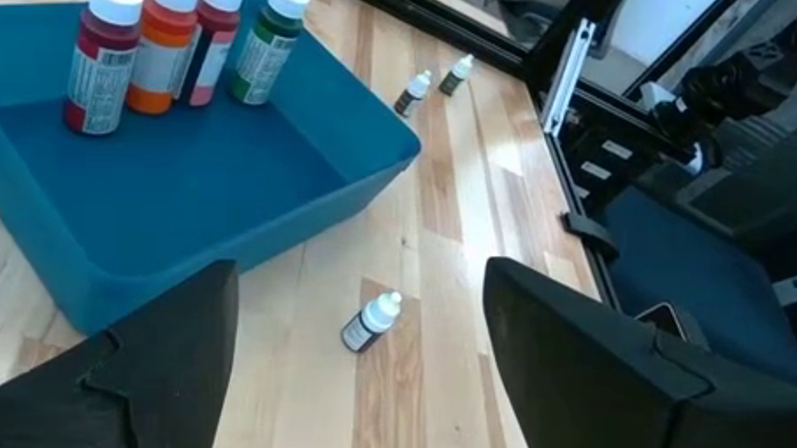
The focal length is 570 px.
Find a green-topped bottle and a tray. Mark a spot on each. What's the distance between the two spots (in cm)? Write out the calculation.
Green-topped bottle: at (278, 27), depth ≈ 41.2 cm
Tray: at (218, 181), depth ≈ 38.8 cm
Gap across the image ≈ 11.9 cm
Depth gap = 41.2 - 38.8 = 2.4 cm
Straight-line distance = √(gap across the image² + depth gap²) = √(11.9² + 2.4²) = 12.1 cm
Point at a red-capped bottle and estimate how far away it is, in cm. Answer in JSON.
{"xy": [97, 74], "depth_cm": 32.9}
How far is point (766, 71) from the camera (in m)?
0.711
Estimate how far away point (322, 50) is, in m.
0.436
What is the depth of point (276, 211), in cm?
39.2
